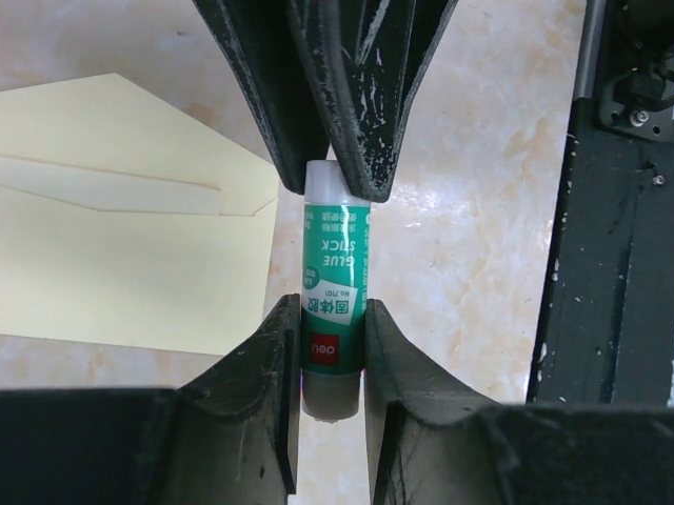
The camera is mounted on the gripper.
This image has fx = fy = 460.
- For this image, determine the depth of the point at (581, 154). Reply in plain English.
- Looks like 36.6 cm.
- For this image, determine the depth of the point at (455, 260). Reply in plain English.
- Looks like 33.7 cm.
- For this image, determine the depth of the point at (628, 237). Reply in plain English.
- Looks like 36.8 cm.
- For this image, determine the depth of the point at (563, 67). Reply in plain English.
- Looks like 37.3 cm.
